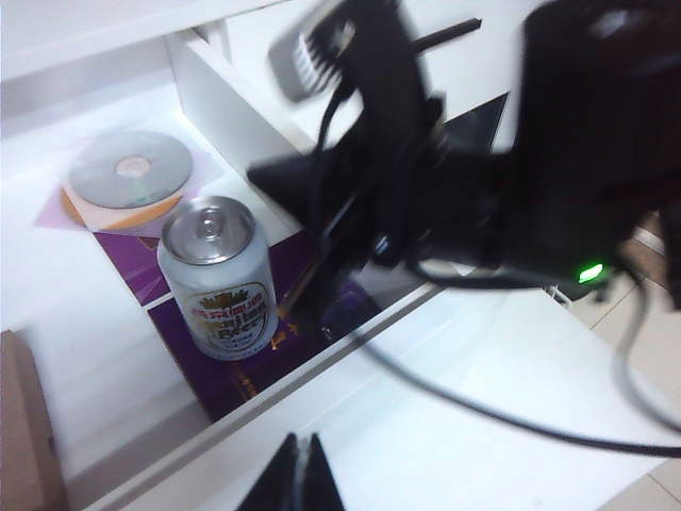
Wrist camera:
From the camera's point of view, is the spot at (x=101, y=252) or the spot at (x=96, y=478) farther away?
The spot at (x=101, y=252).
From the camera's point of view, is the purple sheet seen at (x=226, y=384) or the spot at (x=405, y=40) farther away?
The purple sheet seen at (x=226, y=384).
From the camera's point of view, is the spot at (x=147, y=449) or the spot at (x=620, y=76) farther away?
The spot at (x=147, y=449).
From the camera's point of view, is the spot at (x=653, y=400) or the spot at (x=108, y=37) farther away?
The spot at (x=653, y=400).
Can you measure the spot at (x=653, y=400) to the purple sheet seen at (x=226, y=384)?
~479 millimeters.
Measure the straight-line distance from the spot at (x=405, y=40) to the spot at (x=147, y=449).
~320 millimeters.
